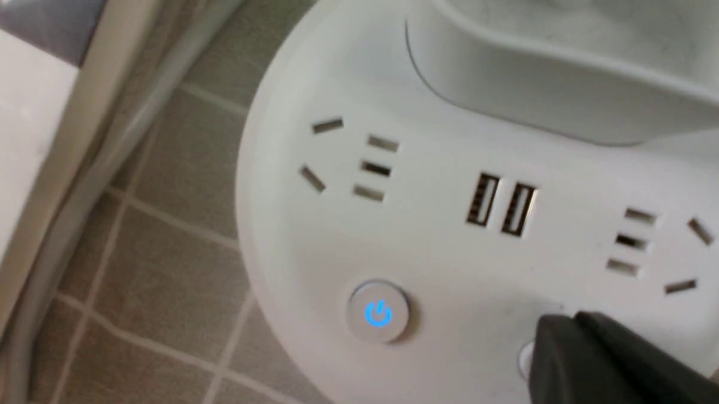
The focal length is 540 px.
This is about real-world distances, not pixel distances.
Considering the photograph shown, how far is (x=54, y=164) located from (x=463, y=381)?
114mm

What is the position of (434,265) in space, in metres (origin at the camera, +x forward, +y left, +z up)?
(0.131, -0.018, -0.015)

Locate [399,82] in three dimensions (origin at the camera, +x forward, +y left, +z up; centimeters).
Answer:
(12.8, -0.9, 2.8)

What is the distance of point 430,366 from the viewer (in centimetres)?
13.3

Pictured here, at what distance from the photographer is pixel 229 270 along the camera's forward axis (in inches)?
6.57

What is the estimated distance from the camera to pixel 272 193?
0.444 ft

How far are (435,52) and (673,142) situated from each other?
0.192 feet

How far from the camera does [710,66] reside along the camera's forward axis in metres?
0.123

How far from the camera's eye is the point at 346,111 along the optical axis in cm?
13.0

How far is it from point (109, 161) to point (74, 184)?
1.1 centimetres

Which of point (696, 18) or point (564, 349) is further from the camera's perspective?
point (696, 18)

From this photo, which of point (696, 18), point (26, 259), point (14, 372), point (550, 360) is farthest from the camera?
point (14, 372)

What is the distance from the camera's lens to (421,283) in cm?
13.2

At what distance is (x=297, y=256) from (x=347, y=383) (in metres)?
0.035

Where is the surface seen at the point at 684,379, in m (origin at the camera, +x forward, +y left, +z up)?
(0.087, -0.053, -0.029)

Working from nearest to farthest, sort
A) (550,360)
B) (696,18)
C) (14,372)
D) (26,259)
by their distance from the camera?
1. (550,360)
2. (696,18)
3. (26,259)
4. (14,372)

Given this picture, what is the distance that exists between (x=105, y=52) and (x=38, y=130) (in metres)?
0.024

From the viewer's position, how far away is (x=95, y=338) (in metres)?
0.172

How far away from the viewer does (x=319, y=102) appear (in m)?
0.131

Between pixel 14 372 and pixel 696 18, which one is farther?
pixel 14 372

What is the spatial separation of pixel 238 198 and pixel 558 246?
80mm

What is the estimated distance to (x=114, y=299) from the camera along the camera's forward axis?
0.171 meters

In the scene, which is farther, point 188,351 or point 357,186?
point 188,351
